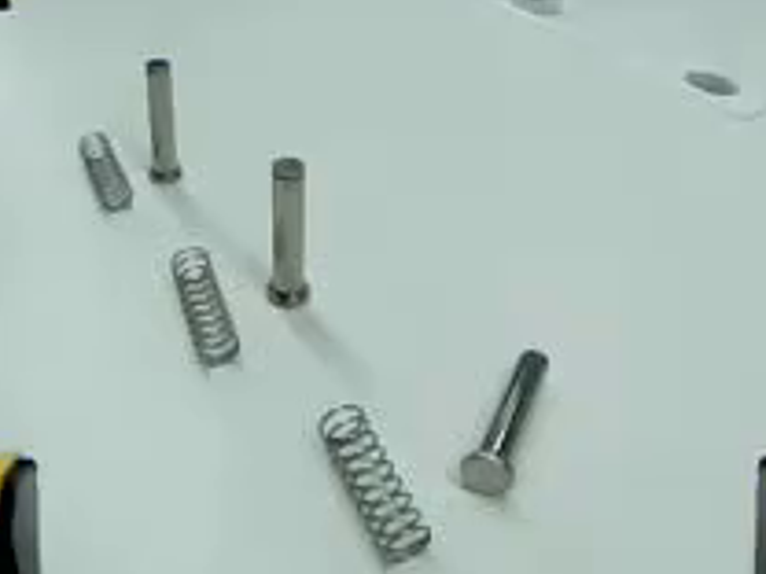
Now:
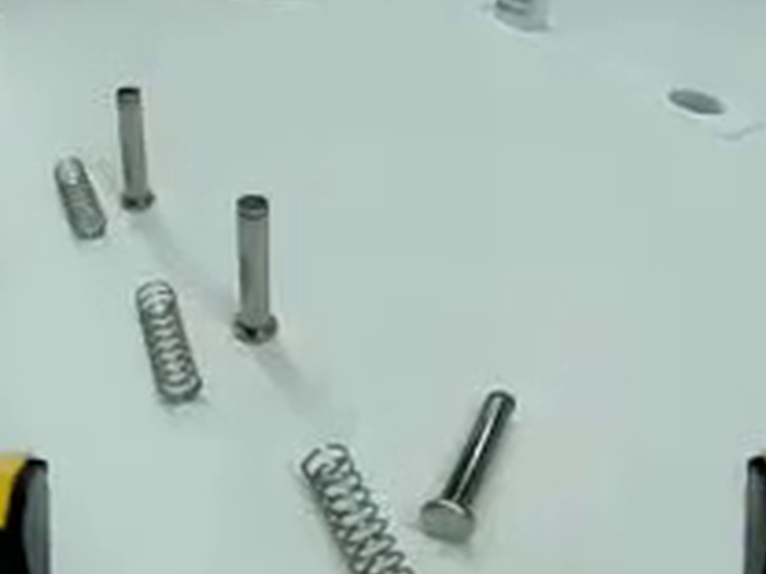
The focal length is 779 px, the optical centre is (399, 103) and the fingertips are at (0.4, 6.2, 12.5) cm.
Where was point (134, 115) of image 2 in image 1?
[163, 88]
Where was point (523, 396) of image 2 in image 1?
[553, 356]
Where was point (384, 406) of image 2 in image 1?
[411, 371]
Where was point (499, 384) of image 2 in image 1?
[531, 344]
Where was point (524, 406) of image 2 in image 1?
[555, 366]
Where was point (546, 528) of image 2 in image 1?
[570, 491]
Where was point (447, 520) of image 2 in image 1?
[486, 472]
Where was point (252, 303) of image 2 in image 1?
[285, 268]
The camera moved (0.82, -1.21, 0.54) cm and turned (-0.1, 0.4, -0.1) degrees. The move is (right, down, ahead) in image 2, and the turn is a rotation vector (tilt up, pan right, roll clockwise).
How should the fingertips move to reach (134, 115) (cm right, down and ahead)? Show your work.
In image 1: (163, 88)
Lens distortion: small
Without the rotation = (163, 88) rotated by (0.1, -0.4, 0.1) degrees = (157, 86)
Disparity in y = 86 - 115 = -29 px
Pixels from centre = 86 - 103 = -17 px
Depth = (focal length * move down - pixels from centre * move ahead) / disparity = (779 * (-1.21) - (-17) * 0.54) / (-29) = (-942.59 - (-9.18)) / (-29) = -933.41 / (-29) = 32.2 cm
Right of the camera ≈ -11.4 cm
Down from the camera ≈ 0.5 cm
Offset = (right, down, depth) - fingertips = (-11.4, 0.5, 32.2) - (0.4, 6.2, 12.5) = (-11.8, -5.7, 19.7) cm
Between the fingers? no
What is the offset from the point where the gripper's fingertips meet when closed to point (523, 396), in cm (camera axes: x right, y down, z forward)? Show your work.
In image 1: (553, 356)
Lens distortion: too large to triangulate
Depth ≈ 26.2 cm
Right of the camera ≈ 4.4 cm
Down from the camera ≈ 10.5 cm
Offset = (right, down, depth) - fingertips = (4.4, 10.5, 26.2) - (0.4, 6.2, 12.5) = (4.0, 4.3, 13.7) cm
Between the fingers? no
